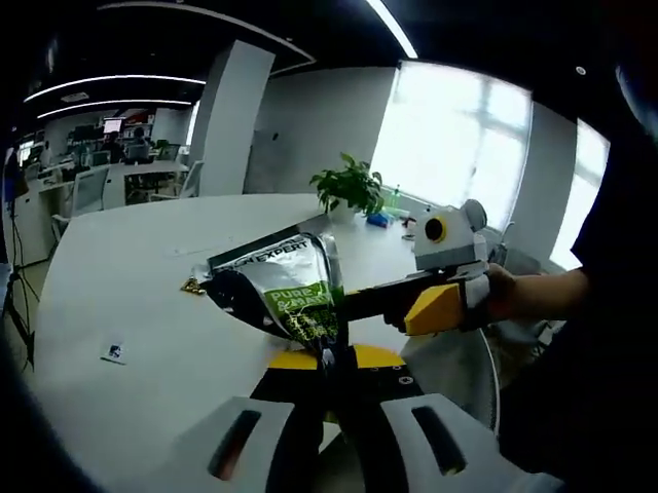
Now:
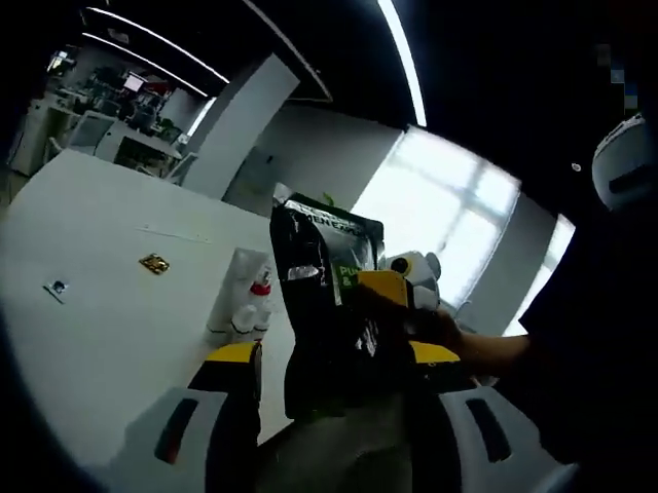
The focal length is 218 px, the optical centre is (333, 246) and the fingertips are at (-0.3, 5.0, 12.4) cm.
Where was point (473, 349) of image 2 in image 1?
[530, 293]
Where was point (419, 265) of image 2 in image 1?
[457, 225]
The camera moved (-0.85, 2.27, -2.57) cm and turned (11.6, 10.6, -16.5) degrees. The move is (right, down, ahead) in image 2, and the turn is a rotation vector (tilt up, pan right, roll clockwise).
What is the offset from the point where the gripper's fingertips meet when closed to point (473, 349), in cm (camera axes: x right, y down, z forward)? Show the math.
Same point in image 1: (530, 293)
Lens distortion: too large to triangulate
Estimated depth ≈ 23.2 cm
Right of the camera ≈ 19.5 cm
Down from the camera ≈ 14.3 cm
Offset = (right, down, depth) - fingertips = (19.5, 14.3, 23.2) - (-0.3, 5.0, 12.4) = (19.8, 9.3, 10.8) cm
Is that point where the fingertips would close? no
